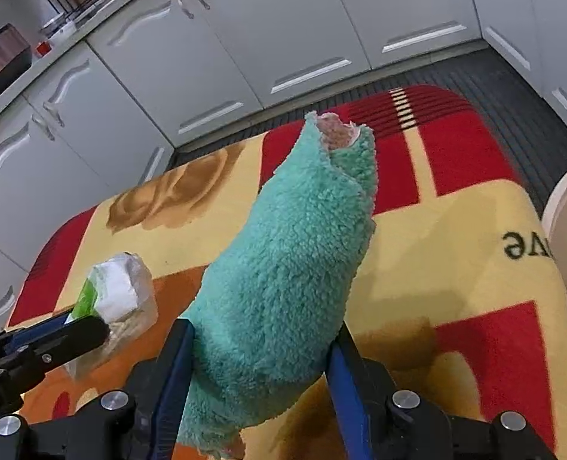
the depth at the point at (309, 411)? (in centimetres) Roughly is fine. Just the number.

17

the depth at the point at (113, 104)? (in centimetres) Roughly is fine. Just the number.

127

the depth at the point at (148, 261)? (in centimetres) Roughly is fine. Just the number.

32

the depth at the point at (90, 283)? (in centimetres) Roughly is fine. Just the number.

19

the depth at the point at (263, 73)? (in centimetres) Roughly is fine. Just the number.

131

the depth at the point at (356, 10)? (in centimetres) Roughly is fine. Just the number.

110

